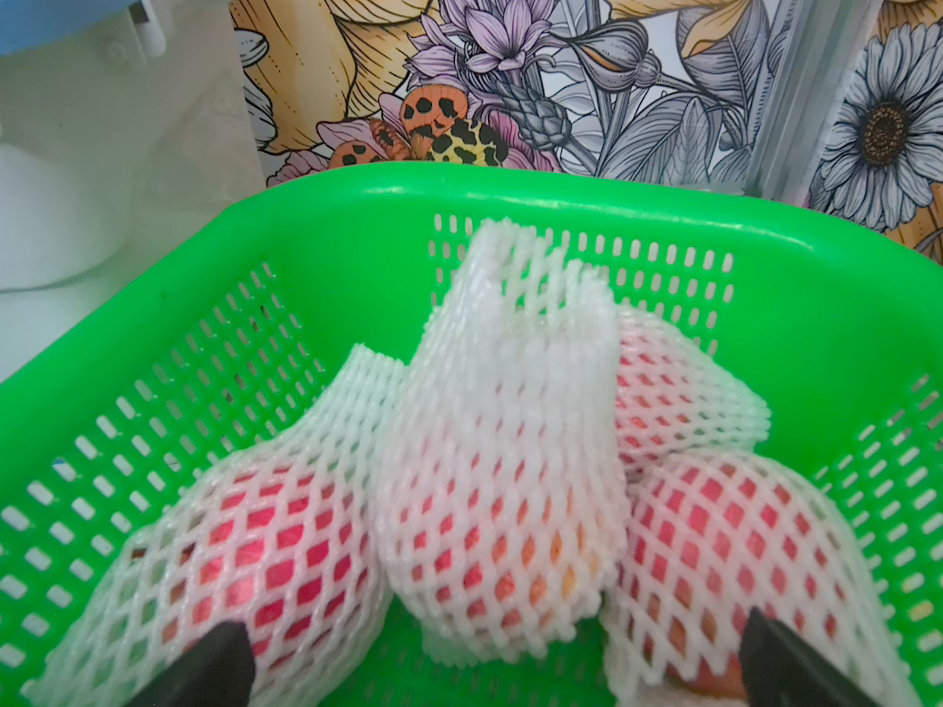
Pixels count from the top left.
Q: lateral offset of the bright green plastic lattice basket at (493,191) from the end effector's fingertips. Tell me briefly.
Around 0.004 m left.
The bright green plastic lattice basket at (493,191) relative to the end effector axis, up/down, as seen from the wrist camera? Tell me briefly.
Go 0.047 m up.
